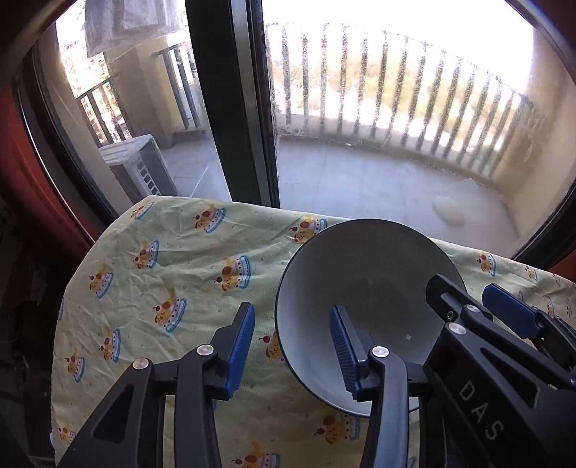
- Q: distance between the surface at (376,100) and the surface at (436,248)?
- Approximately 27.9 centimeters.
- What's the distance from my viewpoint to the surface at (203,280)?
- Looks like 20.0 centimeters.
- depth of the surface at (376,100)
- Approximately 27.3 centimeters.
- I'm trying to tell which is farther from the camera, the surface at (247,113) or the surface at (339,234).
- the surface at (247,113)
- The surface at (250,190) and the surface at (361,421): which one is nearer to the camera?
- the surface at (361,421)
